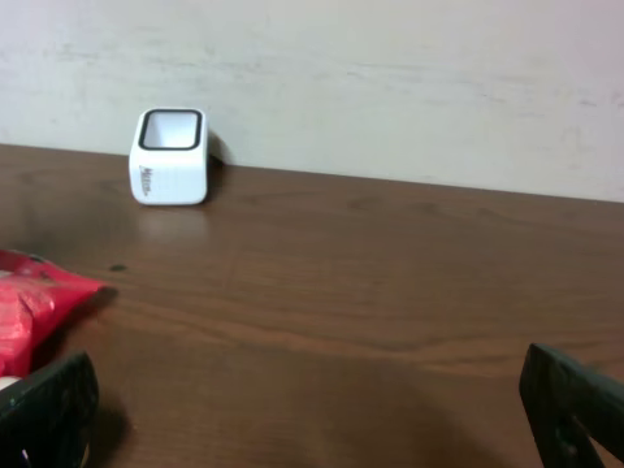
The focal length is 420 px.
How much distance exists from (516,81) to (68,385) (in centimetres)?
56.3

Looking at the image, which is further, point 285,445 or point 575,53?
point 575,53

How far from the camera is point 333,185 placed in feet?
1.886

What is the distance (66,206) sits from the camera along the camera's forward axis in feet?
1.590

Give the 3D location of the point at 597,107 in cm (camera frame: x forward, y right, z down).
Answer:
(51.6, 34.7, -15.4)

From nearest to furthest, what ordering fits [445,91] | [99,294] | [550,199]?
[99,294]
[445,91]
[550,199]

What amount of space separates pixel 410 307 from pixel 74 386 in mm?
315

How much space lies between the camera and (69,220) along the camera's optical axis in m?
0.457

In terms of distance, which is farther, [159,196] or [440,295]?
[159,196]

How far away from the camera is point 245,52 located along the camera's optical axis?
0.527 m

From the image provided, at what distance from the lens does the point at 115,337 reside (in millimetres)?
319

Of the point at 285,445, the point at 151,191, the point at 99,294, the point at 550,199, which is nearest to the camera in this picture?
the point at 285,445

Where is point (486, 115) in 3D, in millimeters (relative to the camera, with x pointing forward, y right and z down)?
(534, 220, -150)

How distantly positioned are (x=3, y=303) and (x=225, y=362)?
6.16 inches

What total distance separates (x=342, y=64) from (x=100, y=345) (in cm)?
41.1

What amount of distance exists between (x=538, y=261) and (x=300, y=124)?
1.087ft

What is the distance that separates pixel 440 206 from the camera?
1.765 feet

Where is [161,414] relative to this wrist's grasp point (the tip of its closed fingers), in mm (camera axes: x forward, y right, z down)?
(171, -93, 80)

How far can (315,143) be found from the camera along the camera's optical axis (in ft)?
1.901

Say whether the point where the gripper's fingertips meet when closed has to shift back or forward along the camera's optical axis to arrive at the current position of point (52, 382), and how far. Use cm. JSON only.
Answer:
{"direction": "back", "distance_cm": 1.7}

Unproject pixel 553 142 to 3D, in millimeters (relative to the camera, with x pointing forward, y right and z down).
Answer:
(543, 308, -117)

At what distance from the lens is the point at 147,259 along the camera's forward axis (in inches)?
16.03

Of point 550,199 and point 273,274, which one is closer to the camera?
point 273,274

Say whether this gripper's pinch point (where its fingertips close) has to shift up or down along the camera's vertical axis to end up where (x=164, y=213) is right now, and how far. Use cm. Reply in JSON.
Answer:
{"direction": "up", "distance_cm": 5.8}

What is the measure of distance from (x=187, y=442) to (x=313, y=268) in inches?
7.83

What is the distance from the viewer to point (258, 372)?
11.79 inches

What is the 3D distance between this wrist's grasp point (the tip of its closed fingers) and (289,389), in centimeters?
20.7
